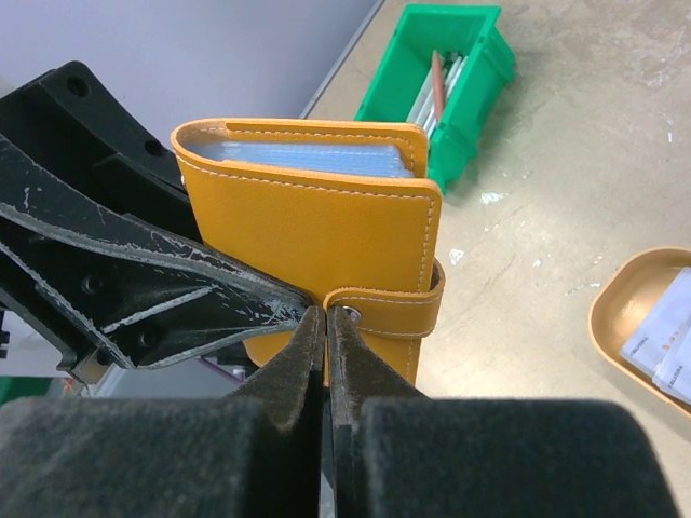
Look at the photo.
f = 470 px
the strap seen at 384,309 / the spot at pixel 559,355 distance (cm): 34.3
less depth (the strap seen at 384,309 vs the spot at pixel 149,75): strap seen at 384,309
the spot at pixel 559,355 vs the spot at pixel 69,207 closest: spot at pixel 69,207
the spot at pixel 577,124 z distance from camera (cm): 46.0
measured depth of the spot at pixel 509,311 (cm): 46.1
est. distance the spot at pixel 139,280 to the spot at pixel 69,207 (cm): 3.4
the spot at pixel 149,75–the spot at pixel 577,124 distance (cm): 51.3
